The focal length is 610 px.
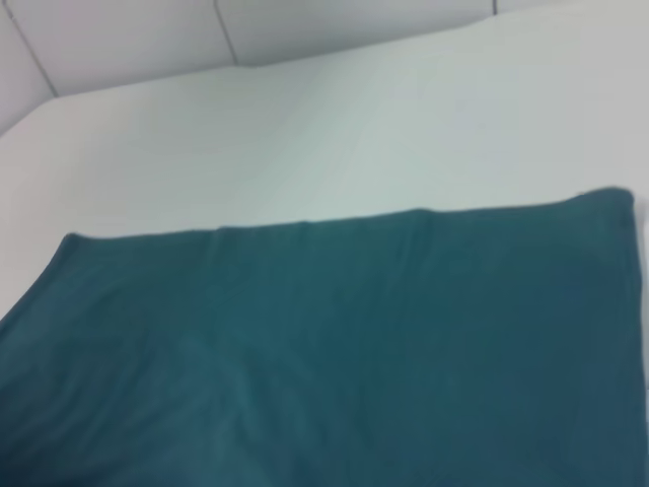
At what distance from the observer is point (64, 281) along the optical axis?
58.6cm

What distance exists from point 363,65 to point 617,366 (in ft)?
1.83

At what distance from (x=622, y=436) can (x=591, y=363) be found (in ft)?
0.16

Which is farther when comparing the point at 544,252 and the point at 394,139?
the point at 394,139

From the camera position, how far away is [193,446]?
1.255 ft

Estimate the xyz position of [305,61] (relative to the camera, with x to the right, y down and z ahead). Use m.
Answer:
(-0.035, -0.261, 0.868)

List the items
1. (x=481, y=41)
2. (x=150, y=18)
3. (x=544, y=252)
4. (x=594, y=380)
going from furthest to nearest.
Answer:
(x=150, y=18) → (x=481, y=41) → (x=544, y=252) → (x=594, y=380)

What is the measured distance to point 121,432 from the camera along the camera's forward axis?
411 millimetres

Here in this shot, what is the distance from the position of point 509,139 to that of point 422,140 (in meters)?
0.08

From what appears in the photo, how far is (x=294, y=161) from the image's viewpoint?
2.113ft

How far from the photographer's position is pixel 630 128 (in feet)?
1.69

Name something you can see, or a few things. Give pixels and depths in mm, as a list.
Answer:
- shirt [335, 346]: 415 mm

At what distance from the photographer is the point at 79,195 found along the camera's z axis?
0.73 m

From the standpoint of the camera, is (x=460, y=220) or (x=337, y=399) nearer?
(x=337, y=399)

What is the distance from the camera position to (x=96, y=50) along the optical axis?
98.5 cm

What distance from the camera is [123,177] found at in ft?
2.43

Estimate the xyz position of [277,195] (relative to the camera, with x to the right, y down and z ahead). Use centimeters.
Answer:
(-5.2, -5.0, 59.9)

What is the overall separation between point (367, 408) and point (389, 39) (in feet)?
1.97
